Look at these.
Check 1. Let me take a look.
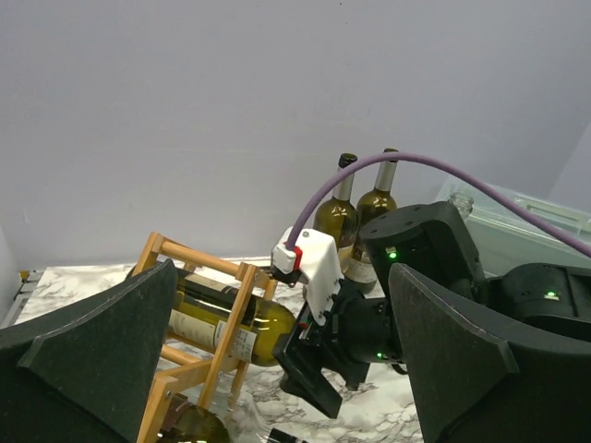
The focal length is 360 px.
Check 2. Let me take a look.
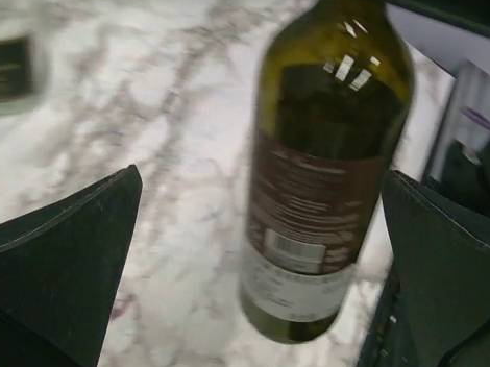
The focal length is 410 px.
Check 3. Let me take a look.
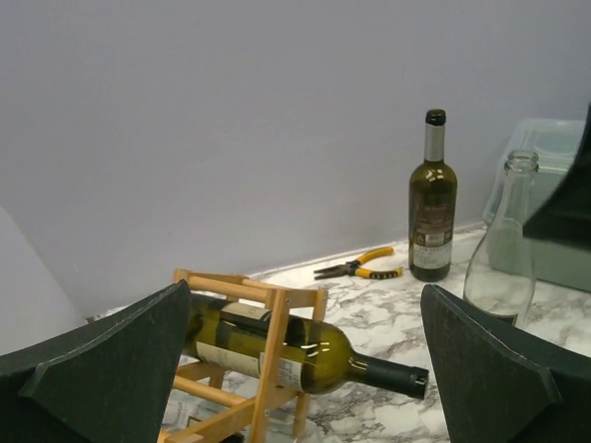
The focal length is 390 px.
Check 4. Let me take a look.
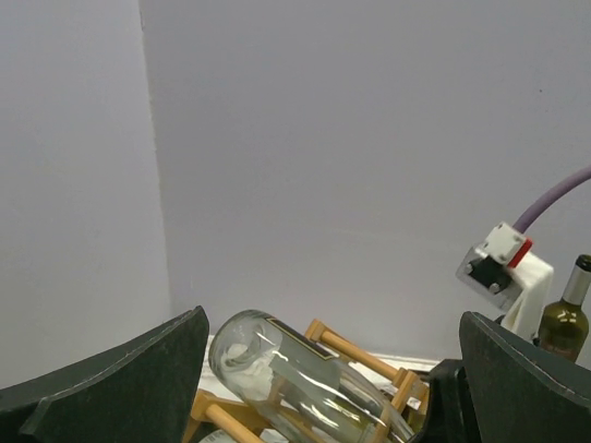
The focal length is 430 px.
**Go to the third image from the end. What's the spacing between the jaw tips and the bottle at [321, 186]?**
0.041 m.

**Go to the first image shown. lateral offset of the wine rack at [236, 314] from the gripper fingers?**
0.057 m left.

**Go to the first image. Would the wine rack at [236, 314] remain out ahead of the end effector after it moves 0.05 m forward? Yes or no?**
Yes.

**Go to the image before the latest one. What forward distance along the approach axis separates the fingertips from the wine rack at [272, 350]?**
0.075 m.

